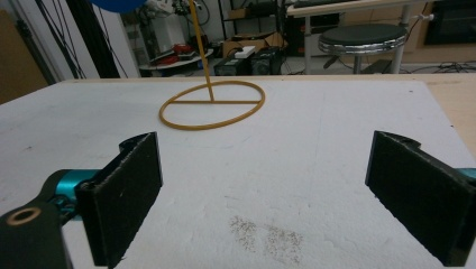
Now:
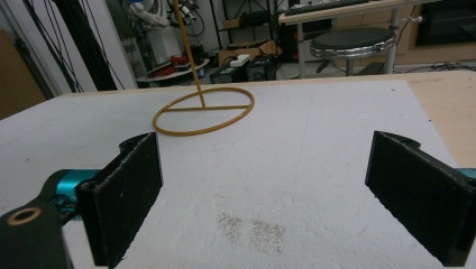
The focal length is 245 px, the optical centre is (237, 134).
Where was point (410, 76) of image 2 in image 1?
[426, 77]
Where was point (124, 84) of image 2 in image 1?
[126, 72]
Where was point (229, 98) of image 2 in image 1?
[238, 92]
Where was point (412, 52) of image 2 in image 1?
[420, 50]
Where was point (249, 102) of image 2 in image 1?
[260, 97]
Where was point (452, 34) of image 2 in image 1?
[463, 33]
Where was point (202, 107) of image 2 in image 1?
[211, 100]
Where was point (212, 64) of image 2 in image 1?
[216, 54]
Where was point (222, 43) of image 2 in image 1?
[227, 33]
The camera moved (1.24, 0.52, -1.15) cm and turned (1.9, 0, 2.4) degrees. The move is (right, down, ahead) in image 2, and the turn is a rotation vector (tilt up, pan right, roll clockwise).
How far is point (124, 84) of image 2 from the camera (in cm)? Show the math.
Same point in image 1: (126, 72)
Lens distortion: small
With the camera's turn undone = (126, 72) rotated by (-1.9, 0, -2.4) degrees = (125, 85)
Parallax in x = 125 − 124 = 1 px, too small to triangulate
Depth by eye ≈ 204.0 cm
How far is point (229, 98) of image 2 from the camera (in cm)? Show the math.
Same point in image 1: (238, 92)
Lens distortion: small
With the camera's turn undone = (238, 92) rotated by (-1.9, 0, -2.4) degrees = (236, 100)
Parallax in x = 236 − 229 = 7 px, too small to triangulate
Depth by eye ≈ 41.0 cm
